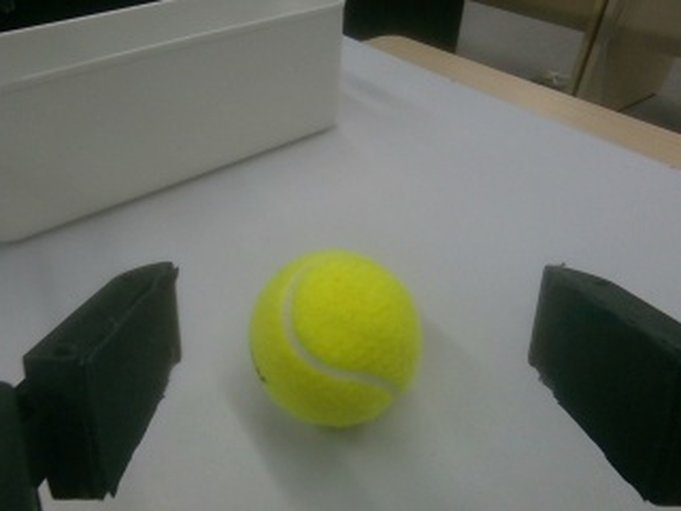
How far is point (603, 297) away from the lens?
8.3 cm

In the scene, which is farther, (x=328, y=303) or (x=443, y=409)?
(x=443, y=409)

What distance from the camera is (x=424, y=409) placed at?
201 mm

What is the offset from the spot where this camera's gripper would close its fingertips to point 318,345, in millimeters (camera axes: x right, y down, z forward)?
(-9, 23, 39)

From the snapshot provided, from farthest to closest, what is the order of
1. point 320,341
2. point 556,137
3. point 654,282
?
point 556,137 > point 654,282 > point 320,341

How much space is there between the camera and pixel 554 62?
2177mm

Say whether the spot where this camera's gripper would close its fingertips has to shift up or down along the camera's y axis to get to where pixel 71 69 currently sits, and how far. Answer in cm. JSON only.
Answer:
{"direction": "up", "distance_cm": 10.6}

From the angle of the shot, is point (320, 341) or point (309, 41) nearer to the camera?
point (320, 341)

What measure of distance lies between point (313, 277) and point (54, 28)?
0.277 m

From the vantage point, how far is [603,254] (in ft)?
0.886

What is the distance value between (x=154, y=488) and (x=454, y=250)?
19.4 cm

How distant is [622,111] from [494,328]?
196.7cm

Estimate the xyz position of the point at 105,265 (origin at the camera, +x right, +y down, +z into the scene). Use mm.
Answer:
(-138, 6, 263)

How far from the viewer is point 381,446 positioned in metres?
0.189

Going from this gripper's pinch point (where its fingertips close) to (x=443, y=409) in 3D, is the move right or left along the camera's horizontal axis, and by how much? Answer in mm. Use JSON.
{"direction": "right", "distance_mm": 42}

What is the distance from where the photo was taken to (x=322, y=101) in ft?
1.150

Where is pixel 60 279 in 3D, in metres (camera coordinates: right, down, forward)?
(-0.160, 0.014, 0.255)

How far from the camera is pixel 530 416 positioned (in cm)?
19.9

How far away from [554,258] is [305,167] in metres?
0.175

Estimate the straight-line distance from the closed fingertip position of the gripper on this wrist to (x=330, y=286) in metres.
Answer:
0.047

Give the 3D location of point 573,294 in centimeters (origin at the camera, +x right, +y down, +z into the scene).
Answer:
(4.3, 0.7, 8.7)

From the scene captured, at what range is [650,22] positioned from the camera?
4.528ft

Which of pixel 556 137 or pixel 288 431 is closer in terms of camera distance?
pixel 288 431

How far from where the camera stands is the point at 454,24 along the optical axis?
134.2cm

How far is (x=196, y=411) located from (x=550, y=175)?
0.897 feet

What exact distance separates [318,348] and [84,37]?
0.293 metres

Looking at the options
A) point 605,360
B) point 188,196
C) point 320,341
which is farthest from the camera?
point 188,196
